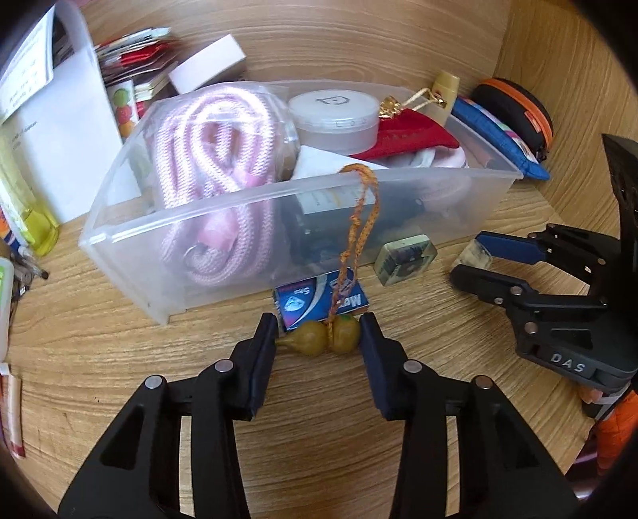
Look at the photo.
Operator: Depth to the surface at column 115, row 253, please. (Unit: meters)
Robot: approx. 0.067 m
Operator: Depth to the surface at column 301, row 324, please. (Unit: meters)
Robot: approx. 0.114 m
Operator: Depth to the surface at column 429, row 346, please. (Unit: meters)
Robot: approx. 0.127 m
